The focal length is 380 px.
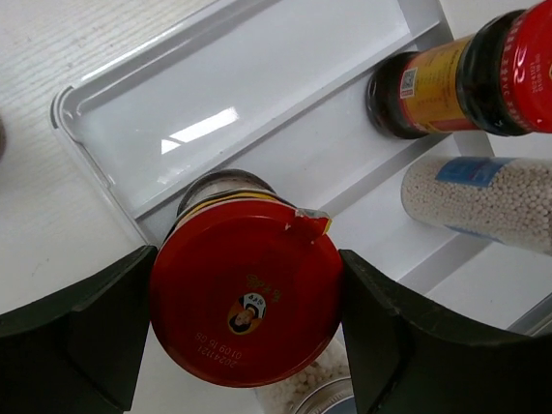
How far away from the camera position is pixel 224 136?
0.909 feet

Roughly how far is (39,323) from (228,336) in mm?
63

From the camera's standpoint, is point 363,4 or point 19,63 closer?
point 19,63

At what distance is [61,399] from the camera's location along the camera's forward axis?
0.251 feet

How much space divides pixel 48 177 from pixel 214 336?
0.646 feet

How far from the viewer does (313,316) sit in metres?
0.13

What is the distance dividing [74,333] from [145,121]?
0.20m

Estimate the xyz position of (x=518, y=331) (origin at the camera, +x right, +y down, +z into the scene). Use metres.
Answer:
(0.259, 0.133, 0.410)

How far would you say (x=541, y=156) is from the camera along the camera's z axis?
383 millimetres

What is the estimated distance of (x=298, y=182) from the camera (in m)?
0.30

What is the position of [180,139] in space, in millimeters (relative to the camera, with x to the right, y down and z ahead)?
(-68, -48, 268)

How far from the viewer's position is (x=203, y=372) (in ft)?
0.41

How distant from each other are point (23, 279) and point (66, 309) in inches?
8.52

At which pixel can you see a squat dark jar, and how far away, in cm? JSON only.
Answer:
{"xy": [246, 293], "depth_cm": 12.2}

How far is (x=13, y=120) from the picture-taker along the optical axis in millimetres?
240

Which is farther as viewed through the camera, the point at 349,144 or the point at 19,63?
the point at 349,144

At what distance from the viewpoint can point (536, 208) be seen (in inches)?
8.63
